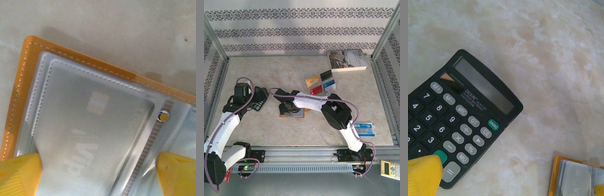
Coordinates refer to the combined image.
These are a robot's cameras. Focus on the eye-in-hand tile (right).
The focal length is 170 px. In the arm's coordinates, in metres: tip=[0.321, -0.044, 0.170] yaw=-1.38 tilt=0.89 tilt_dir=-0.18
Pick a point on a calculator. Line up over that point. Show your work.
Calculator: at (454, 117)
Spot straight below the gripper: (477, 164)
Error right in the picture ≈ -0.038 m
Error up in the picture ≈ 0.056 m
Picture right, in the arm's axes = (cos(yaw), sin(yaw)) = (cos(-1.38), sin(-1.38)) = (0.190, -0.982)
Picture up, in the arm's axes = (-sin(yaw), cos(yaw)) = (0.982, 0.190)
Move = error right × picture right + error up × picture up = -0.038 × (0.190, -0.982) + 0.056 × (0.982, 0.190) = (0.048, 0.048) m
Target = tip + move = (0.321, -0.044) + (0.048, 0.048) = (0.369, 0.004) m
Distance to move = √(0.048² + 0.048²) = 0.068 m
Already lined up (within 0.02 m)? 0.068 ≥ 0.02, so no
